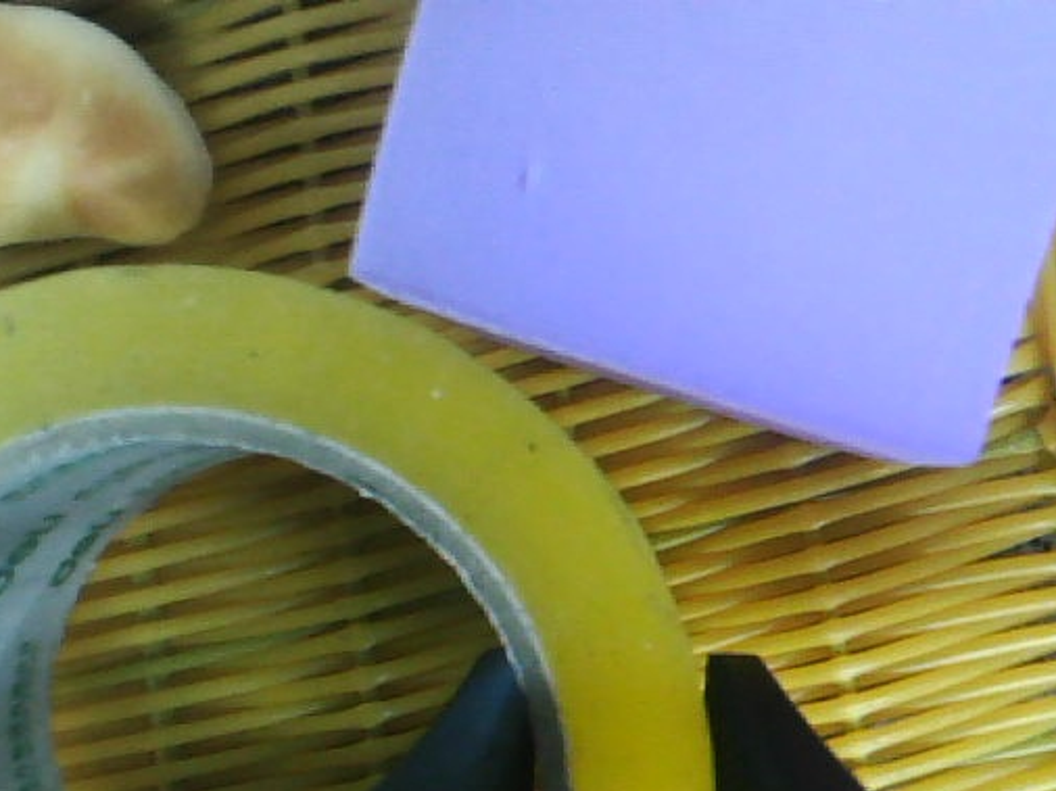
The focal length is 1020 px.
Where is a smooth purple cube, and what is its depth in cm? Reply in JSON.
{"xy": [744, 199], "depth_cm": 9.2}
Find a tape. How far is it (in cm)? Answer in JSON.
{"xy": [481, 522], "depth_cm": 9.8}
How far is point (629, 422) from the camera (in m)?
0.153
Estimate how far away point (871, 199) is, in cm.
9.1
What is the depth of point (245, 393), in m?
0.099
